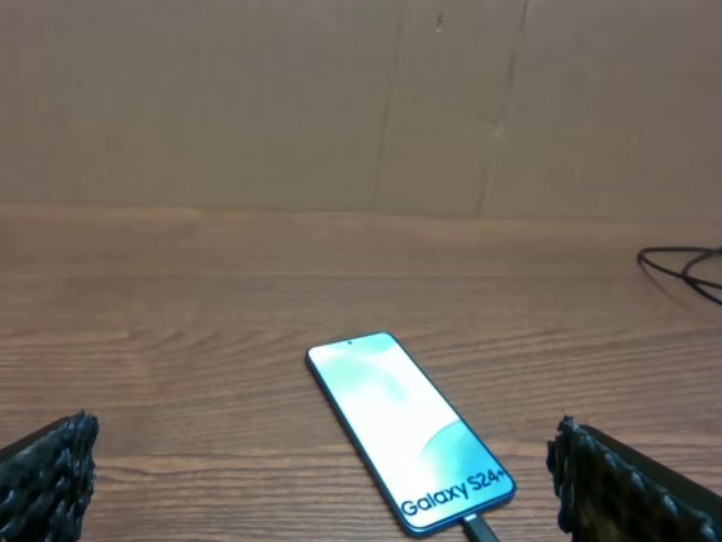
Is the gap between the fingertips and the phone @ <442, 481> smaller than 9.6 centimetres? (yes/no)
no
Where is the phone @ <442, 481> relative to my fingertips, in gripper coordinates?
6.6 centimetres right / 15.7 centimetres down / 12.7 centimetres forward
